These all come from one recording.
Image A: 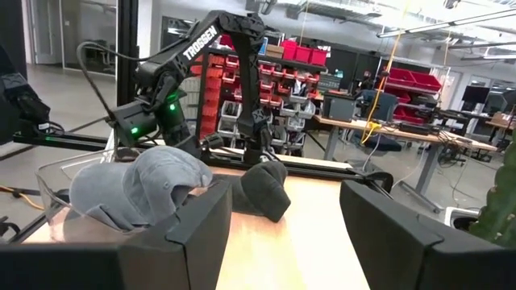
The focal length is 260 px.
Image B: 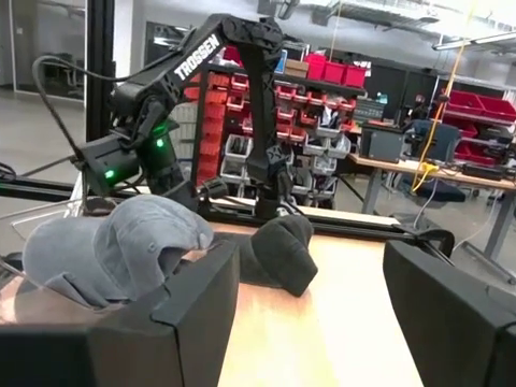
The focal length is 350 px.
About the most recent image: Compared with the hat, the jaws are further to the right in the image.
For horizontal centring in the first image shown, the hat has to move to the right.
